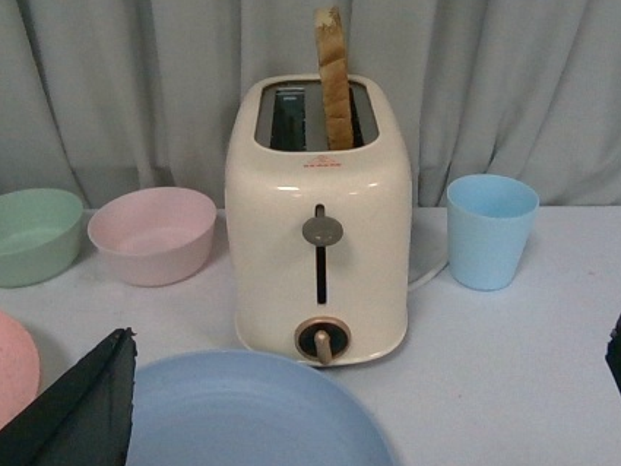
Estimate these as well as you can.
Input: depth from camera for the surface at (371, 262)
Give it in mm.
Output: 391 mm
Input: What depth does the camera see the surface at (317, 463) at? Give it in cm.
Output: 37.5 cm
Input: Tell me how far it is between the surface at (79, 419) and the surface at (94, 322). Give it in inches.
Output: 17.5 in
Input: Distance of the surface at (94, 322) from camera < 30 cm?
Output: No
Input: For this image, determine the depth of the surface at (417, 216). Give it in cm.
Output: 62.2 cm
